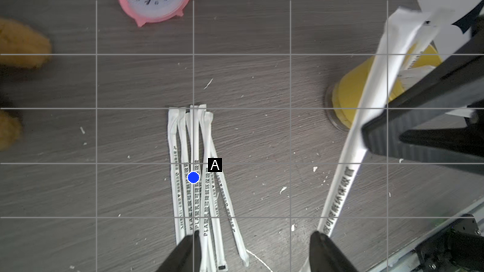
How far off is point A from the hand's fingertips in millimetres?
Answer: 224 millimetres
